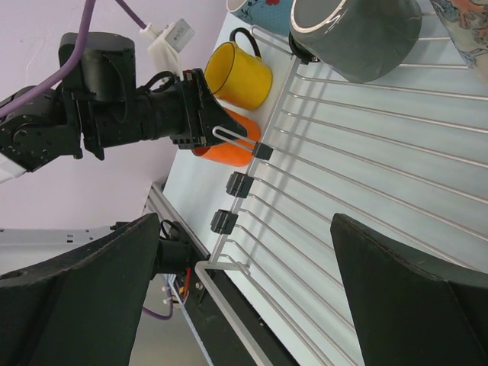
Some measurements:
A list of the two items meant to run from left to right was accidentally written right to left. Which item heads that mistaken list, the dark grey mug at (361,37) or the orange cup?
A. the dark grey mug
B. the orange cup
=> A
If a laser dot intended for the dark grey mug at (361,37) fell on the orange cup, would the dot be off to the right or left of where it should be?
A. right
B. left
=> B
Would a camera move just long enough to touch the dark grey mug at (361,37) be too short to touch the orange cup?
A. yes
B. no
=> A
